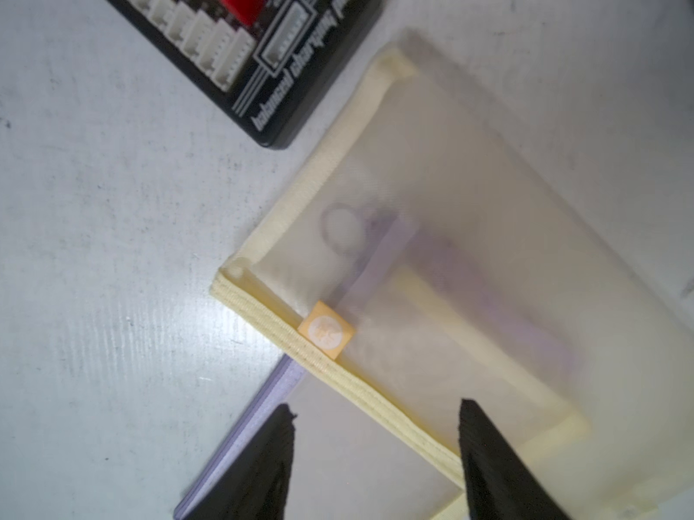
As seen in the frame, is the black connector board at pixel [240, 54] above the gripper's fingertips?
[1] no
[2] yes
[2] yes
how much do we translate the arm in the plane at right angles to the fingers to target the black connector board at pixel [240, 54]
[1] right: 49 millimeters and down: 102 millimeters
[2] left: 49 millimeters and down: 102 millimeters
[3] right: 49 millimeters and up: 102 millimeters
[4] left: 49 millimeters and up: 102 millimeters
[4] left: 49 millimeters and up: 102 millimeters
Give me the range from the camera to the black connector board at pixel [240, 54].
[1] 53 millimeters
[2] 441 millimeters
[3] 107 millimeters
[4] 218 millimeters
[3] 107 millimeters
